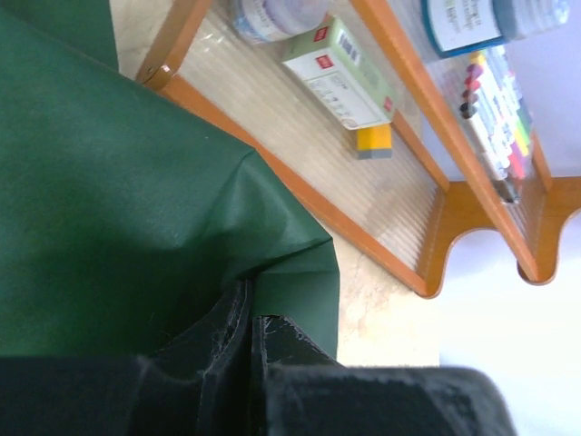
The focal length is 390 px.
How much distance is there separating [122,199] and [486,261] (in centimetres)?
61.9

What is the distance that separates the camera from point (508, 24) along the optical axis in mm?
241

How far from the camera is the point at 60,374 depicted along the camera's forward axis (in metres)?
0.031

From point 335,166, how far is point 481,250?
1.097ft

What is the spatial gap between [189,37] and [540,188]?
1.580 feet

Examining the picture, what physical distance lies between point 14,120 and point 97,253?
2.01 inches

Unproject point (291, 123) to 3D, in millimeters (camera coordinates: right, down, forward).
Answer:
(1, -94, 388)

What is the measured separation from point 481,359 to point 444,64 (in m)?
0.572

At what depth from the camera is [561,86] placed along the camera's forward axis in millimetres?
516

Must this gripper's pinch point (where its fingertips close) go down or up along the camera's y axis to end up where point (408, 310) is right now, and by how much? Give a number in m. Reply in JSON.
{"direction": "down", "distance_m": 0.113}

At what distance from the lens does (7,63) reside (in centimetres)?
12.0

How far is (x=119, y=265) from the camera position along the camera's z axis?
14.0 cm

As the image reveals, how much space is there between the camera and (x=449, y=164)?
2.044ft

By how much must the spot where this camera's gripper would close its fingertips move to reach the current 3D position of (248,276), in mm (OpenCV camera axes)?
(-2, -3, 1)

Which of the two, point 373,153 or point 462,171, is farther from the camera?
point 373,153

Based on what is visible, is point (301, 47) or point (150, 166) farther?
point (301, 47)

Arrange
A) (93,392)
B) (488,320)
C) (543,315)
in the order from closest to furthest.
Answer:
(93,392)
(543,315)
(488,320)

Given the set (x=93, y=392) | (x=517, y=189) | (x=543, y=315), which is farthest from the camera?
(x=543, y=315)

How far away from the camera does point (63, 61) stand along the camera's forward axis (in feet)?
0.413

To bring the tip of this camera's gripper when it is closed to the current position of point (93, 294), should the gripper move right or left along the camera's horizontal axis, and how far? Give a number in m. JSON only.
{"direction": "left", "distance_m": 0.058}

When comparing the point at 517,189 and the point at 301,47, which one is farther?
the point at 517,189

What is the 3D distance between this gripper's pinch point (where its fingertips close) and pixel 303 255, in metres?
0.022

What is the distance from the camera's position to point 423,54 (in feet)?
0.863

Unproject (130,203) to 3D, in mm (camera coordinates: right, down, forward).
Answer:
(-57, -5, 137)

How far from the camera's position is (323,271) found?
0.154 metres

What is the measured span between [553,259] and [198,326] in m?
0.536

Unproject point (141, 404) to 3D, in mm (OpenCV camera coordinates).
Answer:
(-13, 16, 32)
